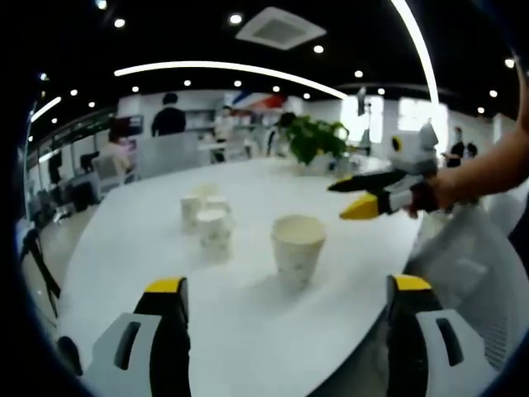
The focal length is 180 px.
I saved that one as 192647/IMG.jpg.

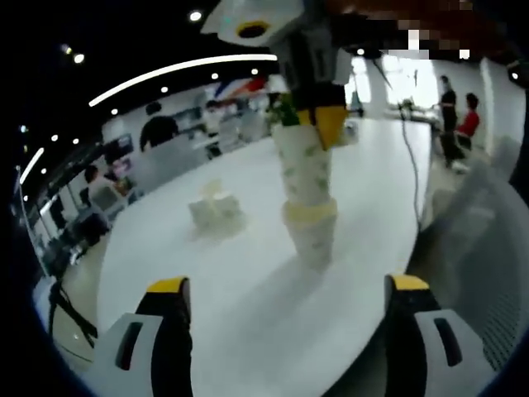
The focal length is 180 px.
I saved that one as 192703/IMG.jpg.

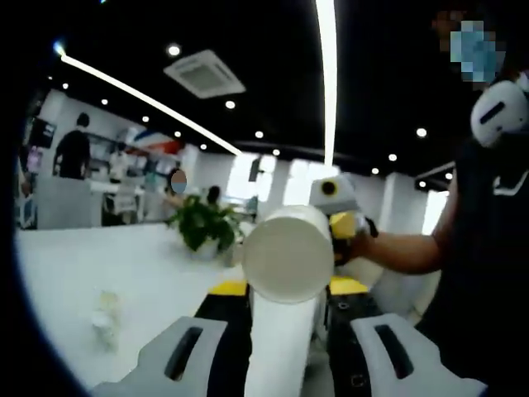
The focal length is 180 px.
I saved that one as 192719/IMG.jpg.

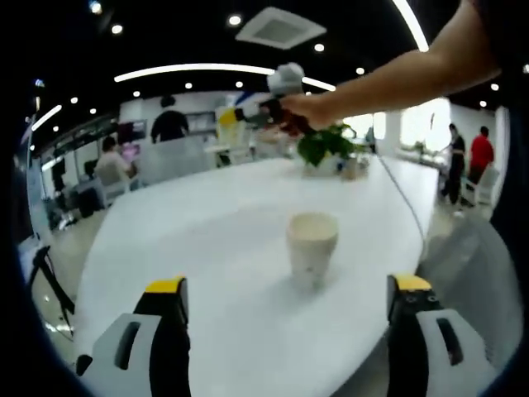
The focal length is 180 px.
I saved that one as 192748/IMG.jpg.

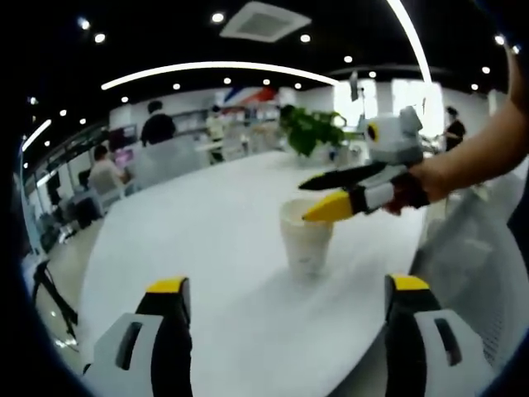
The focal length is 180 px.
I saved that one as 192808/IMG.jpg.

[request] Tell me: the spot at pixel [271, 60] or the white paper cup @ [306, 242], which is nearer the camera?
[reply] The white paper cup @ [306, 242]
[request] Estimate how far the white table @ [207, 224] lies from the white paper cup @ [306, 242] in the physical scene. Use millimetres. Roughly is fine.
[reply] 315 millimetres
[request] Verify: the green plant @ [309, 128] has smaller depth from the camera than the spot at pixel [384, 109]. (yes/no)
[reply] Yes
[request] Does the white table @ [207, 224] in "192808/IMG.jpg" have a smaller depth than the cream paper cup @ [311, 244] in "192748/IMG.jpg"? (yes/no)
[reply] No
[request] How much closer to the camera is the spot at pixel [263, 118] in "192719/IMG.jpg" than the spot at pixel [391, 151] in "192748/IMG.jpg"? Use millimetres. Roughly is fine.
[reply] 668 millimetres
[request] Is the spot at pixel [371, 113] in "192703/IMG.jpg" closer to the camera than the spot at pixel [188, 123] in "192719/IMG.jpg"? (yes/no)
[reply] No
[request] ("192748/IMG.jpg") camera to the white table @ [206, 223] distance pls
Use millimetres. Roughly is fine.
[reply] 458 millimetres
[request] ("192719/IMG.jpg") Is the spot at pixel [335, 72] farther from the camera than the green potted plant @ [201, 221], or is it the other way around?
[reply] The spot at pixel [335, 72]
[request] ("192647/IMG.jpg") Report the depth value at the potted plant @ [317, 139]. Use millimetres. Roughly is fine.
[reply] 768 millimetres
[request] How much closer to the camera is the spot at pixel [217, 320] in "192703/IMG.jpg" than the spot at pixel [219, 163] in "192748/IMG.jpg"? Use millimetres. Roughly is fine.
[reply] 2646 millimetres
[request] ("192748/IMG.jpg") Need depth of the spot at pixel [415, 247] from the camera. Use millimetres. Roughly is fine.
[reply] 318 millimetres
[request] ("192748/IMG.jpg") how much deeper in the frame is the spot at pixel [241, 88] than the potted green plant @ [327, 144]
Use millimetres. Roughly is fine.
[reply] 3903 millimetres
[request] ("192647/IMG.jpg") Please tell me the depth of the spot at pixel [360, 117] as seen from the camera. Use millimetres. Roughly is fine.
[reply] 1888 millimetres
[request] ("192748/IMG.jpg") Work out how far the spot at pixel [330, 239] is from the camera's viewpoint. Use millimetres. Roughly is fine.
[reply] 214 millimetres
